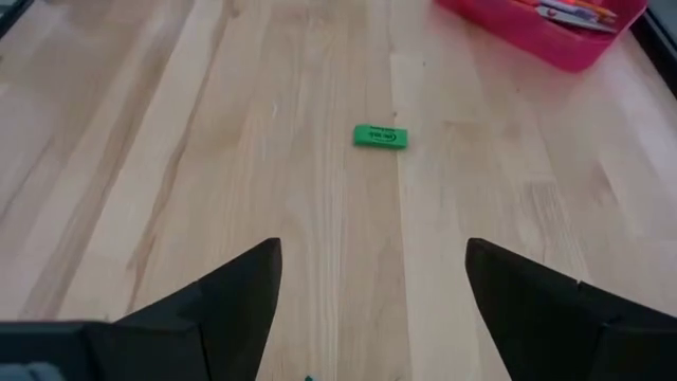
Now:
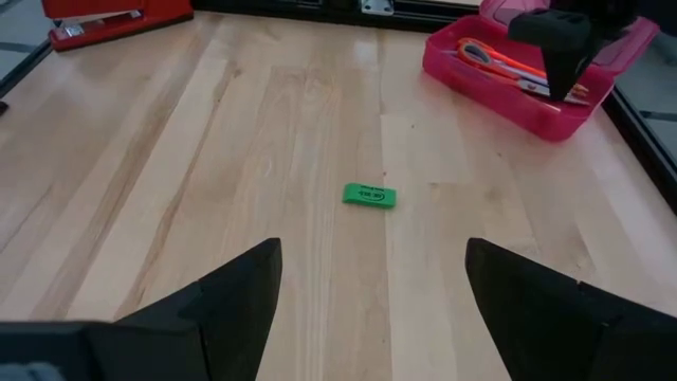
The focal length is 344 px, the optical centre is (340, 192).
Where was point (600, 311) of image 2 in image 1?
on the gripper
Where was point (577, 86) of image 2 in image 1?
[603, 11]
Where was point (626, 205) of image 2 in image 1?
[654, 139]
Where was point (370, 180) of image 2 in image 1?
[380, 120]
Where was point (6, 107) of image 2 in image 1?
[1, 57]
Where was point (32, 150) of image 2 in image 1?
[29, 102]
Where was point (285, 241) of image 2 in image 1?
[294, 186]
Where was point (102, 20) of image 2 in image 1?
out of view
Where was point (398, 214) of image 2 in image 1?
[410, 154]
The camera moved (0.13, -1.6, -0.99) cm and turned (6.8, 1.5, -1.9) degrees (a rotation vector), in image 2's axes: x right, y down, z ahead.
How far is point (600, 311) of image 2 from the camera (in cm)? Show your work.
In image 1: it moves with the camera, so can't triangulate
Estimated depth ≈ 6.1 cm
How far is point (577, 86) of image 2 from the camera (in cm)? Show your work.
In image 1: (603, 11)
Lens distortion: small
Corrected for the turn = (603, 11) rotated by (-6.8, -1.5, 1.9) degrees = (581, 71)
Shift in y = 71 - 86 = -15 px
Pixels from centre = 71 - 192 = -121 px
Depth = (focal length × move down - pixels from centre × move ahead) / shift = (344 × (-1.6) - (-121) × (-0.99)) / (-15) = (-550.4 - 119.79) / (-15) = -670.19 / (-15) = 44.7 cm
